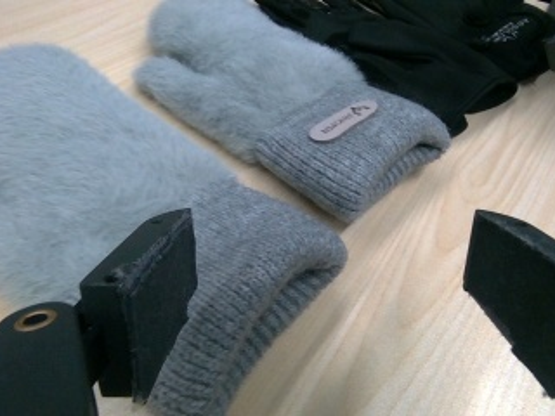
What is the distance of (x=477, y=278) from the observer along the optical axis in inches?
3.58

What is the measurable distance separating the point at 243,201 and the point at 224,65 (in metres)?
0.105

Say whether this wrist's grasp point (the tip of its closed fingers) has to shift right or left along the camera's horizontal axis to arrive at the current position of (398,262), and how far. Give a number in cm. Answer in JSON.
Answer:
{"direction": "right", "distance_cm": 3.7}

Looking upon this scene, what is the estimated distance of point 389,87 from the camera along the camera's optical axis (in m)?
0.237

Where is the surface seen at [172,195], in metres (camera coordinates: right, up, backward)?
(-0.042, 0.005, -0.156)

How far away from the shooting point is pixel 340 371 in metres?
0.134

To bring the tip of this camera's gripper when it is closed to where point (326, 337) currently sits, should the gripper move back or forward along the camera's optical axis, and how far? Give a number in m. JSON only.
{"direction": "forward", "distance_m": 0.029}

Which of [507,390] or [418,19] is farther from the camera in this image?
[418,19]

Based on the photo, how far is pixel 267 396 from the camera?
129 mm

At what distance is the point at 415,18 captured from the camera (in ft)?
0.979

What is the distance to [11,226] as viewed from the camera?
15.2 centimetres

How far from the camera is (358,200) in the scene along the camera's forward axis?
155 mm

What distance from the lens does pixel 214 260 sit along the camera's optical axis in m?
0.127

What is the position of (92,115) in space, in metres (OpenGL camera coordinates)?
(-0.089, 0.045, -0.186)

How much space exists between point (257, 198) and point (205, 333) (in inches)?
2.41

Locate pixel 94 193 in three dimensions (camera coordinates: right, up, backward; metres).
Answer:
(-0.074, 0.006, -0.157)

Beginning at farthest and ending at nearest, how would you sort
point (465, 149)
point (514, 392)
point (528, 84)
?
point (528, 84)
point (465, 149)
point (514, 392)

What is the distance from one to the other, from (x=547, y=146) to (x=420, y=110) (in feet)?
0.325

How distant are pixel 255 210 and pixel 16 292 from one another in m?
0.093

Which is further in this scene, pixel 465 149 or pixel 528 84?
pixel 528 84

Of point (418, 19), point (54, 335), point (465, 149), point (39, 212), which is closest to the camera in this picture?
point (54, 335)

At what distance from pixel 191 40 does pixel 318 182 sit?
0.140 m

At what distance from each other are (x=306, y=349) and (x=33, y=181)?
0.427 ft

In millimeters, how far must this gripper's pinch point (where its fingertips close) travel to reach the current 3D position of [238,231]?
38

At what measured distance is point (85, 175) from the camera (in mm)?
162

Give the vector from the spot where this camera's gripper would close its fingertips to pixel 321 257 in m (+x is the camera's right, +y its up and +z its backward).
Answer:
(0.000, -0.010, -0.020)

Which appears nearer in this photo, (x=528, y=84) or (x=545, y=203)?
(x=545, y=203)
